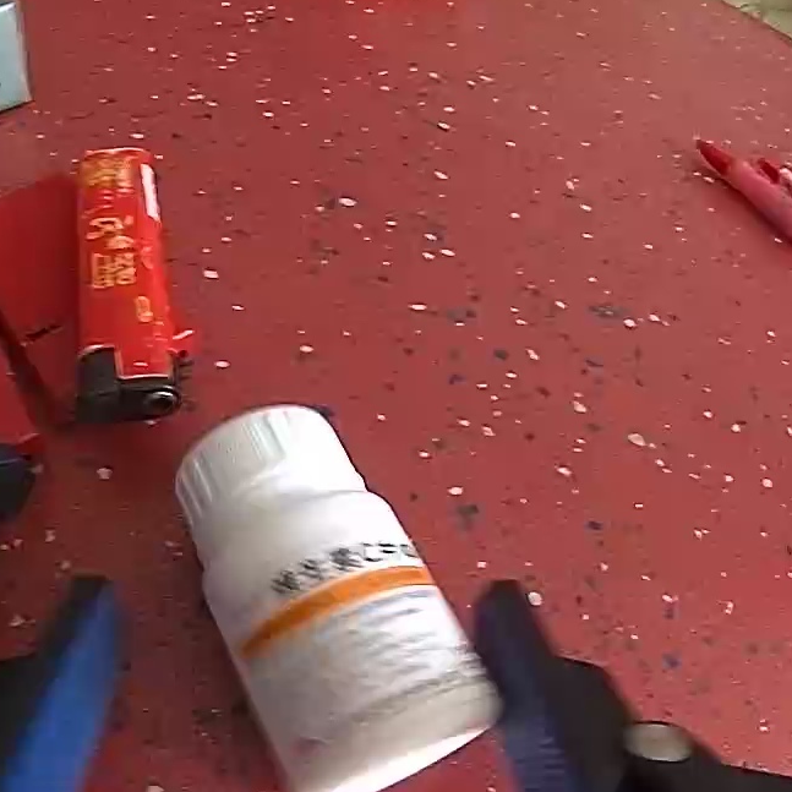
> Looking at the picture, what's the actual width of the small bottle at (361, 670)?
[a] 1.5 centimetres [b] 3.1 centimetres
[b] 3.1 centimetres
